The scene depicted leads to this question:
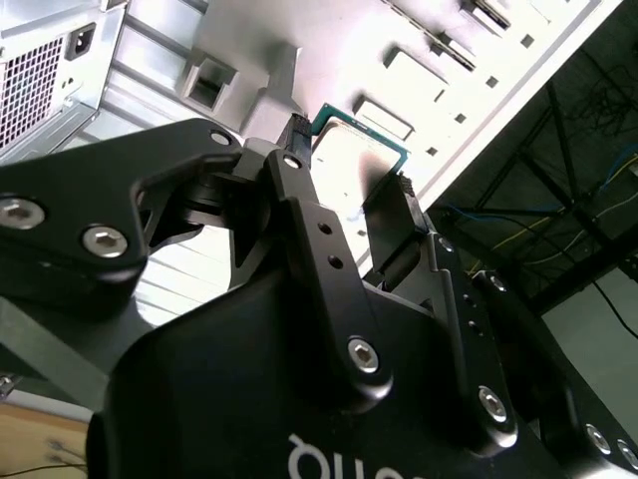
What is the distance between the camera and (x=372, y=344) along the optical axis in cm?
7.1

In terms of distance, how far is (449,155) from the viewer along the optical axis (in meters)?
0.395

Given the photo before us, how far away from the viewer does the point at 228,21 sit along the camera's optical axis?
30.9 cm

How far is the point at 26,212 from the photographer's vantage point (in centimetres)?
6.2

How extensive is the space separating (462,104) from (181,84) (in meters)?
0.252

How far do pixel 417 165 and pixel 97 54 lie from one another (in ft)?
0.987

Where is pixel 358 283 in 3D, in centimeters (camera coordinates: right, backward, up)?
(0.9, -8.3, -1.0)

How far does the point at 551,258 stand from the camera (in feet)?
5.186

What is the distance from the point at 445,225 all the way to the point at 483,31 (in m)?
1.185

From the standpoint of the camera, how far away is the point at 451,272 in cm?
10.8

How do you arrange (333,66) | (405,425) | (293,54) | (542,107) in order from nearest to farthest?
(405,425), (293,54), (333,66), (542,107)

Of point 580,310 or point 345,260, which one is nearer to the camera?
point 345,260

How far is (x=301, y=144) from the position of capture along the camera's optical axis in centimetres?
13.2

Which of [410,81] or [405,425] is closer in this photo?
[405,425]

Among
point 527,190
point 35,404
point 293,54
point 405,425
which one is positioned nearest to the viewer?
point 405,425

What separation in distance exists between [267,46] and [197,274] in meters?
0.280

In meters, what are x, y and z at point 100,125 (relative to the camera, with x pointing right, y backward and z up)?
(-0.201, -0.363, 0.105)

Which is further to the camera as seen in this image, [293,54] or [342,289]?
[293,54]

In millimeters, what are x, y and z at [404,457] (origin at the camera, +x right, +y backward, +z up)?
(14, -65, -36)

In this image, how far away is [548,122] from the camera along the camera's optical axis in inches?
48.27

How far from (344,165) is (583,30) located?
31.0 cm

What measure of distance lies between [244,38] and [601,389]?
4.566ft

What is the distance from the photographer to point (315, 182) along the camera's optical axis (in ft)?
0.504
